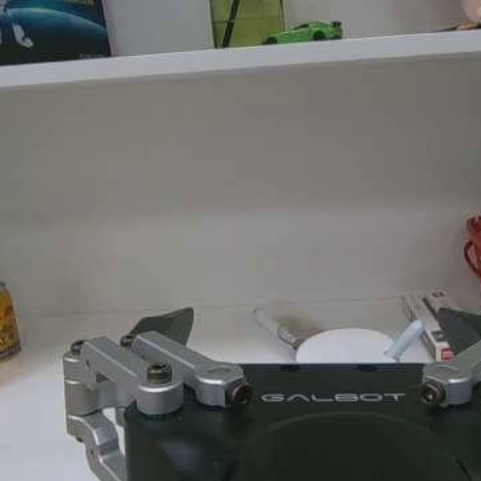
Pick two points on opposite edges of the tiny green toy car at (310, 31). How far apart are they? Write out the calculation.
Real size ≈ 6.8 cm
Endpoints: (273, 34), (342, 29)
Size in pixels = √((342 - 273)² + (34 - 29)²) = 69 px
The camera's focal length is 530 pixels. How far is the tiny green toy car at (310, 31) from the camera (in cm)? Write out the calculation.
Depth = focal length · real size / size in pixels = 530 · 6.8 / 69 = 52.2 cm
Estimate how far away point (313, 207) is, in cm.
72.7
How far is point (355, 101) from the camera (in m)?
0.693
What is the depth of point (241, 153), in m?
0.715
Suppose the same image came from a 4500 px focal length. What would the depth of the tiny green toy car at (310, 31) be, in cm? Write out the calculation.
Depth = focal length · real size / size in pixels = 4500 · 6.8 / 69 = 443.5 cm
